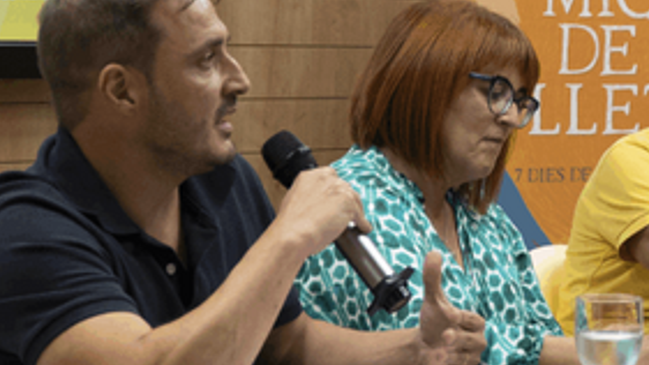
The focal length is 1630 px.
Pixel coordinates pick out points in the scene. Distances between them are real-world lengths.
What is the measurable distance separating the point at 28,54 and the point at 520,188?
1255mm

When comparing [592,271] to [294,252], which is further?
[592,271]

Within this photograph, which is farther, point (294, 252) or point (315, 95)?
point (315, 95)

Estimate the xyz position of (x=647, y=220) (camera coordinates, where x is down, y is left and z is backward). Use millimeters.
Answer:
(59, -505, -2519)

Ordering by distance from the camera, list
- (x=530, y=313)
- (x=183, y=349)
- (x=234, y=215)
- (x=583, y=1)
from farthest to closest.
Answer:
(x=583, y=1), (x=530, y=313), (x=234, y=215), (x=183, y=349)

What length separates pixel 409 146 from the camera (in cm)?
234

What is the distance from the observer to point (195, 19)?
1887mm

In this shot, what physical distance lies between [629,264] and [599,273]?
0.18ft

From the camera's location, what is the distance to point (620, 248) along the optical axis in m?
2.59

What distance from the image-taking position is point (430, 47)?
7.64 ft

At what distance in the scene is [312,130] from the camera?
4.70 meters

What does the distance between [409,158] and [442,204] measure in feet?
0.33

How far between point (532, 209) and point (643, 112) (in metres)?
0.43

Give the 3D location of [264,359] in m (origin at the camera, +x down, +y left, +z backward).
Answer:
(0.22, 0.08, -2.07)

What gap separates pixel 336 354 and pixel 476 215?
0.47m

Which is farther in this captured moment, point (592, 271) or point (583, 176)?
point (583, 176)

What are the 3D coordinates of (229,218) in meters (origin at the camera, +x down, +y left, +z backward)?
(0.04, 0.12, -2.05)

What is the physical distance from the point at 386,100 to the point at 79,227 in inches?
26.4

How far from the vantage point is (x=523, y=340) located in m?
2.29

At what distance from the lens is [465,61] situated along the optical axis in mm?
2317

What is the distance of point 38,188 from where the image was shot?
5.97ft

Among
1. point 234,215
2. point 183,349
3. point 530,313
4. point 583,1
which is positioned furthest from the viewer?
point 583,1

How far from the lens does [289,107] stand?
465cm
